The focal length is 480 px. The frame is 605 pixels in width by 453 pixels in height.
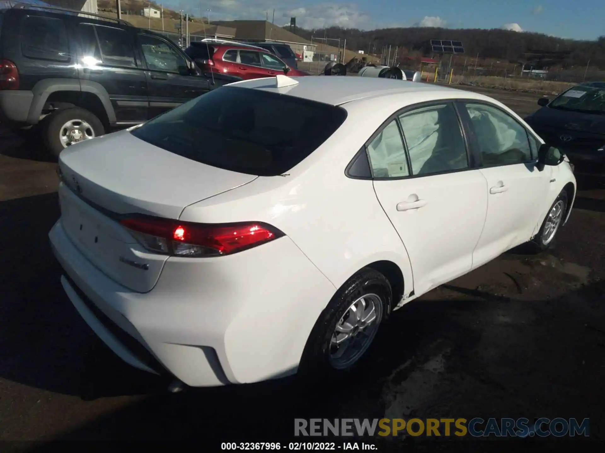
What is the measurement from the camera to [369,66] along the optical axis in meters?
15.2

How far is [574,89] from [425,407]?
8.25 metres

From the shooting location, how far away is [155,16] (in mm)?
64125

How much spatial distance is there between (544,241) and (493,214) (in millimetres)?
1681

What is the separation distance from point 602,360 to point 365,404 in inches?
69.1

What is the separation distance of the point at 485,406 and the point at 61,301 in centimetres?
287

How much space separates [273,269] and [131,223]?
0.65m

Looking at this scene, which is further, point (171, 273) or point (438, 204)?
point (438, 204)

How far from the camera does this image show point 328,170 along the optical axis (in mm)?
2420

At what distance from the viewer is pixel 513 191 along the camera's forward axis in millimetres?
3693

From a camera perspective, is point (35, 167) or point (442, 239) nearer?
point (442, 239)

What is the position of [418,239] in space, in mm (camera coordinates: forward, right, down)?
(2867, 698, 77)

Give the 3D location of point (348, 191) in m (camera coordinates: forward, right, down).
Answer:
(2.46, 0.24, -0.18)

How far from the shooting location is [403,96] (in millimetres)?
3008

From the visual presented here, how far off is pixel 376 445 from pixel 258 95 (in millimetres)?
2202

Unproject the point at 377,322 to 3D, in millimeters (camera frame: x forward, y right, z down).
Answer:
(2930, 457, 590)

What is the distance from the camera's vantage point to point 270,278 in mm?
2113

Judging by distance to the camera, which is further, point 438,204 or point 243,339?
point 438,204

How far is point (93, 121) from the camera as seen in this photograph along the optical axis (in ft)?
21.7

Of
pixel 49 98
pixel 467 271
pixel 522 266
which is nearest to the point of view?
pixel 467 271

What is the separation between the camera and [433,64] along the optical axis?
4869 centimetres

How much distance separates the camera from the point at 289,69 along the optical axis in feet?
42.7

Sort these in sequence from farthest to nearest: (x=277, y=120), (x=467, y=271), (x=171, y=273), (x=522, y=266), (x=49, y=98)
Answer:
1. (x=49, y=98)
2. (x=522, y=266)
3. (x=467, y=271)
4. (x=277, y=120)
5. (x=171, y=273)
